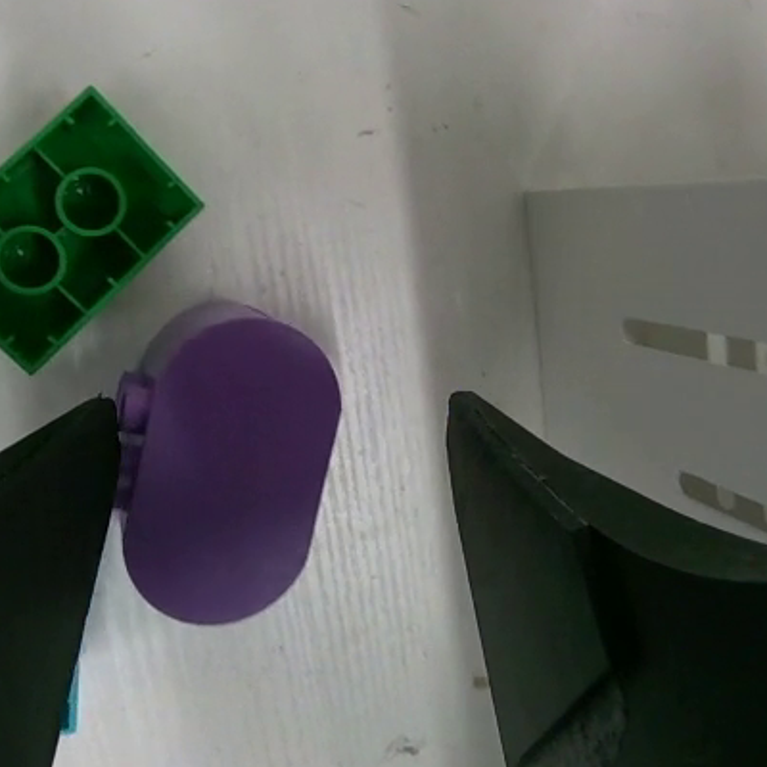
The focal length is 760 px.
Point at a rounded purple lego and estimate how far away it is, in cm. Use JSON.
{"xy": [231, 470], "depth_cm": 14.5}
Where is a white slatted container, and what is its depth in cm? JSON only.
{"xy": [737, 330], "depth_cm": 13.8}
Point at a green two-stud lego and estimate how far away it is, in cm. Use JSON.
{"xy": [52, 225], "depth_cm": 14.8}
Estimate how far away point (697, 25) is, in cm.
20.8
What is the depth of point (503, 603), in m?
0.11
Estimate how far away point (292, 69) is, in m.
0.17
